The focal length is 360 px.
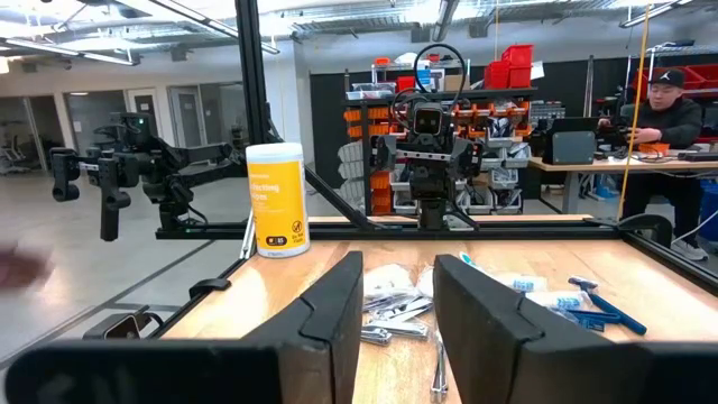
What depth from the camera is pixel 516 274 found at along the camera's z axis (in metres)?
0.577

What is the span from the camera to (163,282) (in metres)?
2.673

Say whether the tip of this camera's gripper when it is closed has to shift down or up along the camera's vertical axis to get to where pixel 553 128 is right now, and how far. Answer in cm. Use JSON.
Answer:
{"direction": "up", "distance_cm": 45.0}

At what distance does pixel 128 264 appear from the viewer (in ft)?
9.811

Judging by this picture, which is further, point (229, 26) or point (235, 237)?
point (229, 26)

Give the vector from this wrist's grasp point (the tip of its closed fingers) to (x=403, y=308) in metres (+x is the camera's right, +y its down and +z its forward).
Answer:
(0.046, 0.121, 0.373)

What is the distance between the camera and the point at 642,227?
2.276ft

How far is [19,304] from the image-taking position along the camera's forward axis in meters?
2.395

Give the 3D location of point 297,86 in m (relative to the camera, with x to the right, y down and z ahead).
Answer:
(-0.939, -1.731, 5.390)

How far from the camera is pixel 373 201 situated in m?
2.871

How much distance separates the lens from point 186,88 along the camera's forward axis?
5.374m

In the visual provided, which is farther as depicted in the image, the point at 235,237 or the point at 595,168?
the point at 595,168

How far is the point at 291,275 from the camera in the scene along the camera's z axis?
0.619 m

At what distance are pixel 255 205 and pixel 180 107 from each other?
18.209 feet

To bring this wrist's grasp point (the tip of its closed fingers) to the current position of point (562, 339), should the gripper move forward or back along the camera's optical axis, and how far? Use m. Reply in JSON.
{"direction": "back", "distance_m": 0.052}

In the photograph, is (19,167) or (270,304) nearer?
(270,304)

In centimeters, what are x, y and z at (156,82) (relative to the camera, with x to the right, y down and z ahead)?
(-304.3, -179.8, 535.3)

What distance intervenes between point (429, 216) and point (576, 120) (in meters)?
1.777

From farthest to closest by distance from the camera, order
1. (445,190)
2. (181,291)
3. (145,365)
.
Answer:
(181,291) > (445,190) > (145,365)

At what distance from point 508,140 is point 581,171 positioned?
0.431m

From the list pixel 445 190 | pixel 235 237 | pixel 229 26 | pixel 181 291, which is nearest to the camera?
pixel 445 190

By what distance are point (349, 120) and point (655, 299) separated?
2.518 metres

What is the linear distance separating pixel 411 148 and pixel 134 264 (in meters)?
3.151

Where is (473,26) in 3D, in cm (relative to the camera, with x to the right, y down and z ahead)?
(155.2, -242.9, 494.9)

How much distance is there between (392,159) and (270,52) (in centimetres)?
542.3

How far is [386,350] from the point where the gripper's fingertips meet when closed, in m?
0.333

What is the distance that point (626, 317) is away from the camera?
43.6 centimetres
